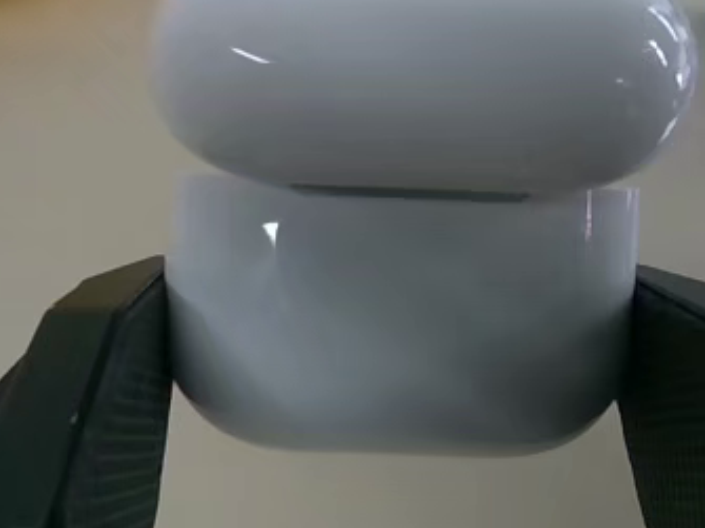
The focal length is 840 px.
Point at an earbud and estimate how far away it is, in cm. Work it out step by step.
Pixel: (310, 68)
Opposite edges: (153, 63), (694, 83)
Span in pixels = sqrt((694 - 153)**2 + (83 - 63)**2) = 541 px
Real span ~ 4.9 cm
Depth = focal length * real span / span in pixels = 840 * 4.9 / 541 = 7.6 cm
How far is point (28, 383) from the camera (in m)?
0.07
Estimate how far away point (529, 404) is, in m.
0.08
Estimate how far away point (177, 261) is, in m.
0.09
